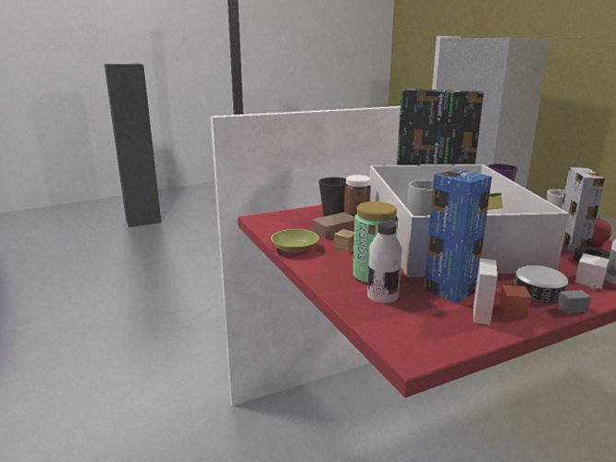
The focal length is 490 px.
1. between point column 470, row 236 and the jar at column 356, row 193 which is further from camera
The jar at column 356, row 193
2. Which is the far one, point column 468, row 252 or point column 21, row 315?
Point column 21, row 315
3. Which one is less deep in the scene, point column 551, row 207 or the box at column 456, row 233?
The box at column 456, row 233
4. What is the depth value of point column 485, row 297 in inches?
29.5 inches
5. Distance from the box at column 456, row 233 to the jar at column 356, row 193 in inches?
15.1 inches
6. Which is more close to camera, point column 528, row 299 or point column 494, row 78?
Point column 528, row 299
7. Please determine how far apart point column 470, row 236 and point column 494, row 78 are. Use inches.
86.6 inches
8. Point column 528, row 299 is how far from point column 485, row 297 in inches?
3.3 inches
